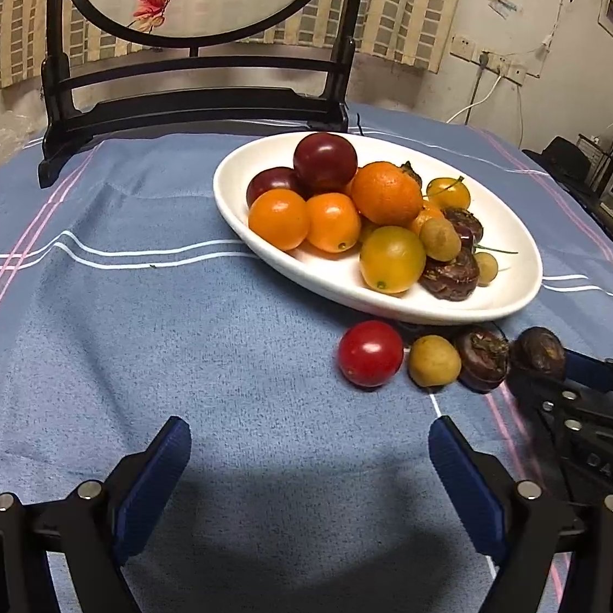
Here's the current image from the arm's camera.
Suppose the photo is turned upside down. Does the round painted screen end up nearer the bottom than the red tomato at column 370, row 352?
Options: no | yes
yes
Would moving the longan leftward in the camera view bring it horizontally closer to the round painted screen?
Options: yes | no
yes
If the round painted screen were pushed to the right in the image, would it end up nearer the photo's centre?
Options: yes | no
yes
